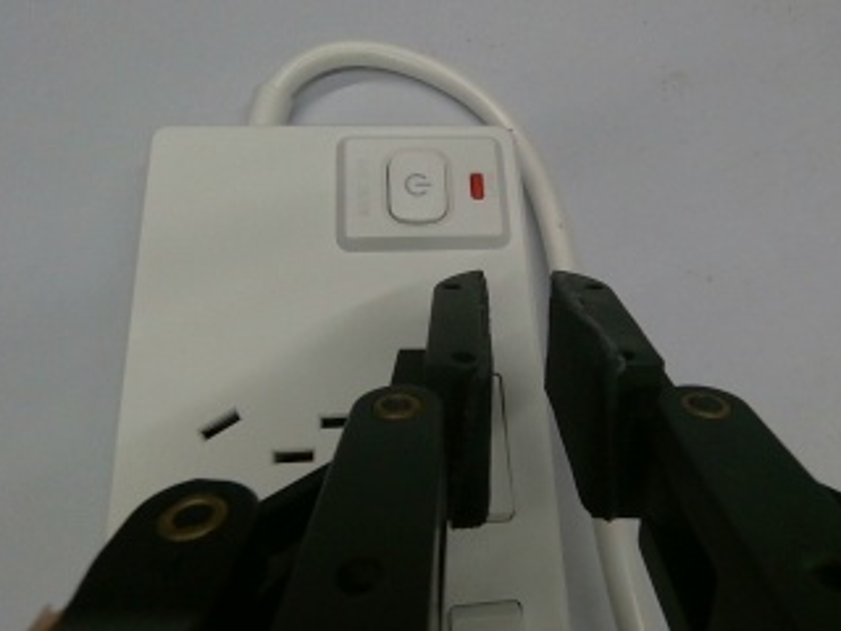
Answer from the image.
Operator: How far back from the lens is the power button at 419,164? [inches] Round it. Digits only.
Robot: 5
